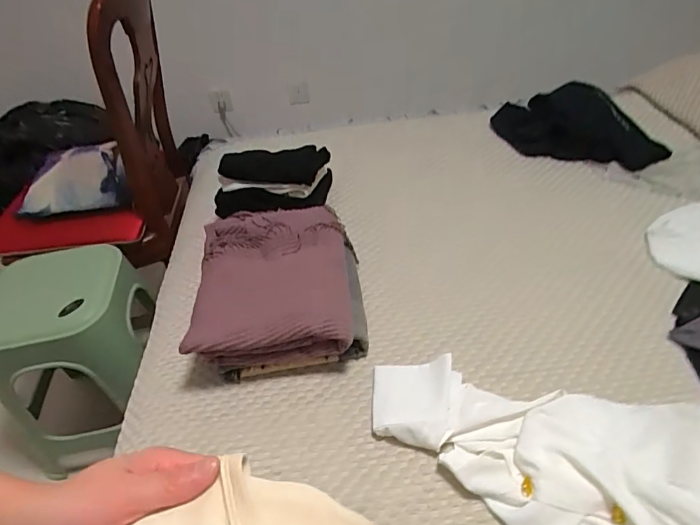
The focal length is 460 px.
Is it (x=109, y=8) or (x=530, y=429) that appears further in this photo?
(x=109, y=8)

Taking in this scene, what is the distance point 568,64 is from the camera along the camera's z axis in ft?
4.89

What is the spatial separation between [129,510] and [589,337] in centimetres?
67.5

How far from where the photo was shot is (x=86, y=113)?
62.58 inches

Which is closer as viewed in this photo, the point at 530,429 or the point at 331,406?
the point at 530,429

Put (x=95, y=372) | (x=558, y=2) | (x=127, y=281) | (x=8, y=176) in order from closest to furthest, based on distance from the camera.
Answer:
1. (x=95, y=372)
2. (x=127, y=281)
3. (x=558, y=2)
4. (x=8, y=176)

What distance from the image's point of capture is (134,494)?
25.8 cm

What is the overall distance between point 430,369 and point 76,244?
0.90 meters

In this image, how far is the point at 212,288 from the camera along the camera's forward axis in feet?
2.34

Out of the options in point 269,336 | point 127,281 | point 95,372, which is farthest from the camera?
point 127,281

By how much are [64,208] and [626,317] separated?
47.57 inches

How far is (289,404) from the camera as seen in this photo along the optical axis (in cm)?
67.2

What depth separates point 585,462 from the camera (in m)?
0.55

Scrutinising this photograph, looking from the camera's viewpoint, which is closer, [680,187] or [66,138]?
[680,187]

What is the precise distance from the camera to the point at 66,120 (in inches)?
61.74

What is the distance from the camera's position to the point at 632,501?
1.649ft

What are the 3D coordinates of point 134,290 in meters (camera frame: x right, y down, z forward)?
(-0.519, 0.067, 1.105)

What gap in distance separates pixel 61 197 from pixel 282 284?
73.8cm

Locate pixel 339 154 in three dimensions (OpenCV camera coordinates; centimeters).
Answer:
(-2.5, -26.8, 113.7)

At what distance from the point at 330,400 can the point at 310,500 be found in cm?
41.3

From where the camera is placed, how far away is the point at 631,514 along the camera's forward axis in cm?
50.2

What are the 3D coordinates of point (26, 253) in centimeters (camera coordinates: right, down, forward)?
(-76.7, -2.2, 108.9)

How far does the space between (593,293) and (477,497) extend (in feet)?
1.36
